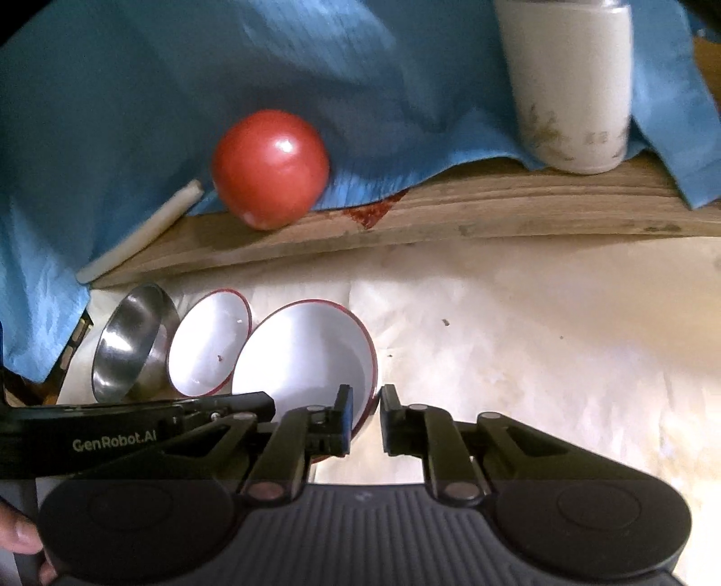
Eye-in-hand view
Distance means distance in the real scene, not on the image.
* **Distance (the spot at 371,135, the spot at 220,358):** 20 cm
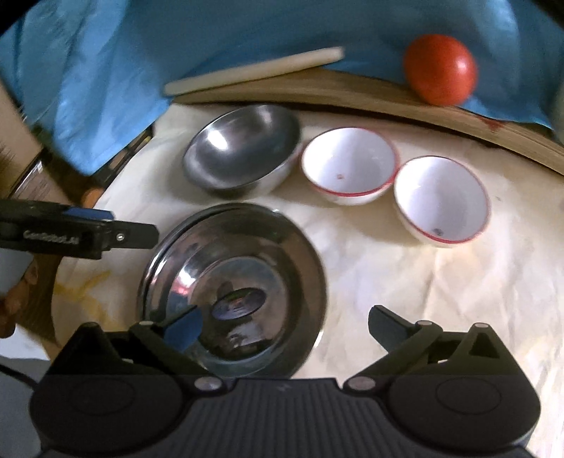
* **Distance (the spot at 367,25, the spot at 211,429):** 32 cm
